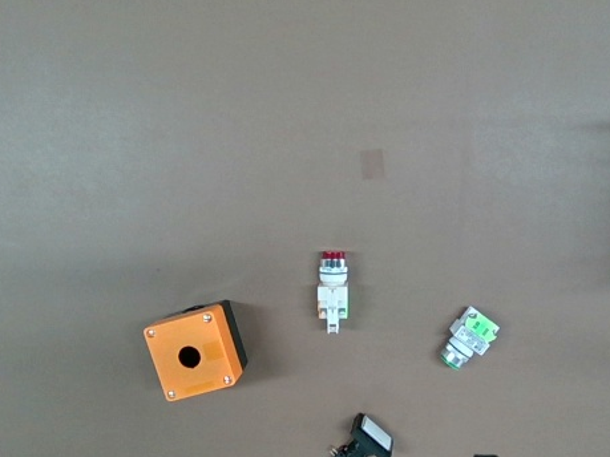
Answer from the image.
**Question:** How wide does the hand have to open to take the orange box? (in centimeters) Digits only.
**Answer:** 8.6

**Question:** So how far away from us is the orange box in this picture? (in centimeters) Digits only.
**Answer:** 51.2

